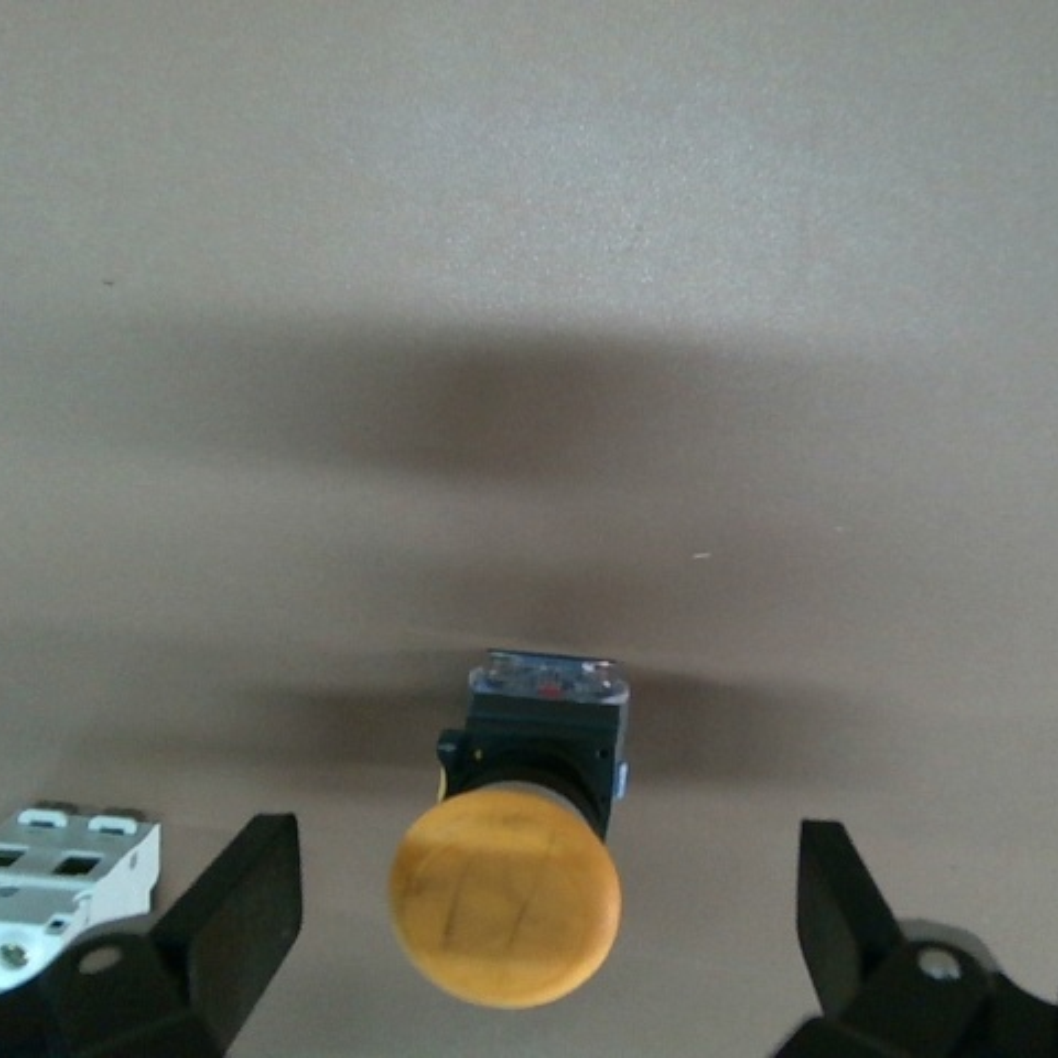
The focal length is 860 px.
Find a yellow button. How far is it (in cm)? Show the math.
Pixel: (503, 887)
Opposite edges: (391, 899), (620, 899)
Span in the image = 620 − 391 = 229 px
True span ≈ 3.7 cm
Distance = focal length × true span / span in the image = 860 × 3.7 / 229 = 13.9 cm
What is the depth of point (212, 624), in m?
0.21
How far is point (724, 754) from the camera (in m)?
0.22
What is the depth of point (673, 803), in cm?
22.3
